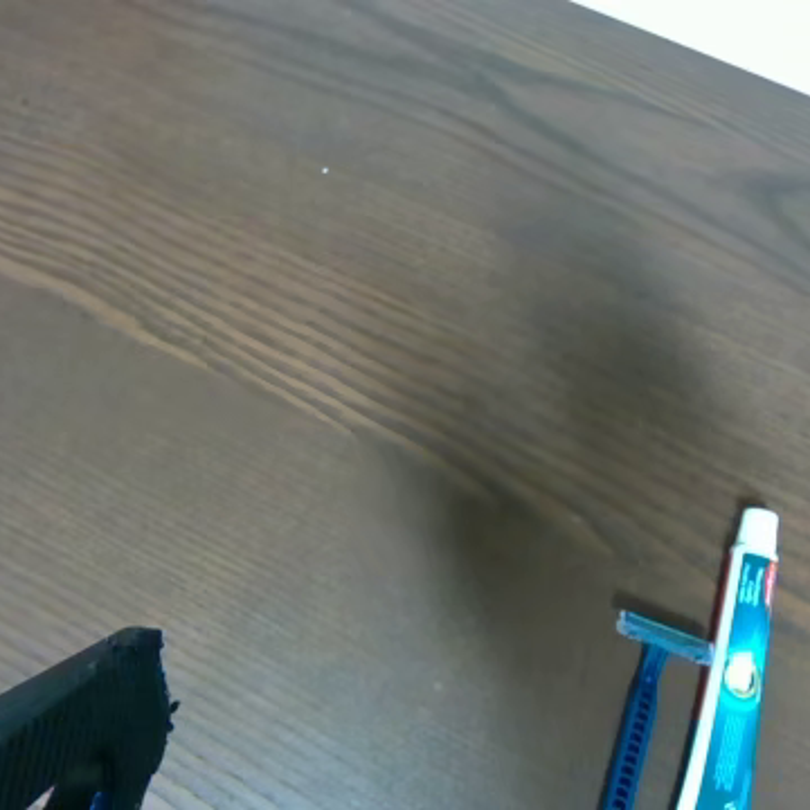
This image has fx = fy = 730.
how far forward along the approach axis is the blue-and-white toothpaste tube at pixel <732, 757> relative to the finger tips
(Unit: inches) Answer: 5.4in
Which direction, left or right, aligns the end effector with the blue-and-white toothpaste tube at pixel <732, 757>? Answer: Right
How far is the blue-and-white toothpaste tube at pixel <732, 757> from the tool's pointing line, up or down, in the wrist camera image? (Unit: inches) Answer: 7.6in down
